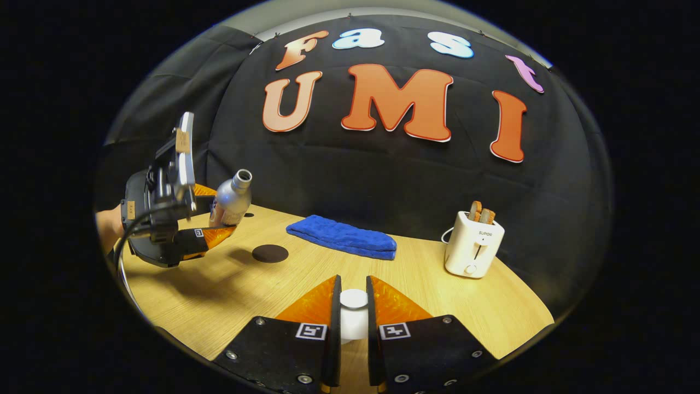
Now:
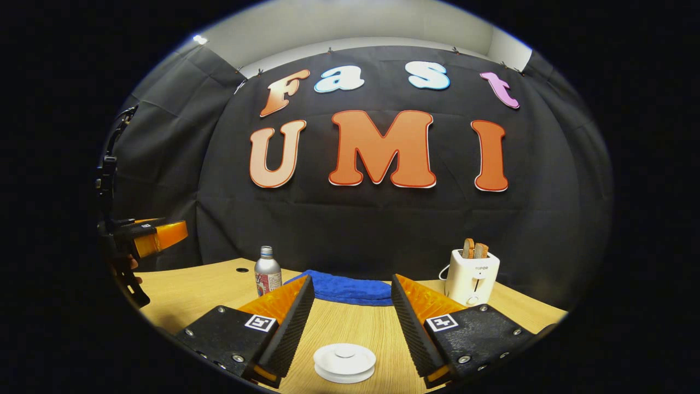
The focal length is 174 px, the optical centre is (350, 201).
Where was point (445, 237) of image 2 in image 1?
[453, 196]
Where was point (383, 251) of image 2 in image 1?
[389, 202]
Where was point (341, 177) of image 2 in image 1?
[353, 122]
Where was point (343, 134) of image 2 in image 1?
[358, 84]
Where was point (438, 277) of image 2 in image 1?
[441, 239]
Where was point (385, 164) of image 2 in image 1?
[400, 114]
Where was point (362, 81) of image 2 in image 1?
[382, 41]
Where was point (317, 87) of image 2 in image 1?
[335, 45]
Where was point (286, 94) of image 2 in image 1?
[303, 50]
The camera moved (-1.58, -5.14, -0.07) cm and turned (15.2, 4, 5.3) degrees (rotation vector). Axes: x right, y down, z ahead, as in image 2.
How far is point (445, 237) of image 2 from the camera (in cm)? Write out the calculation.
In image 1: (453, 196)
Lens distortion: too large to triangulate
Depth by eye ≈ 53.7 cm
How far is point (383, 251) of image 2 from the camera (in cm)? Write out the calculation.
In image 1: (389, 202)
Lens distortion: too large to triangulate
Depth by eye ≈ 59.6 cm
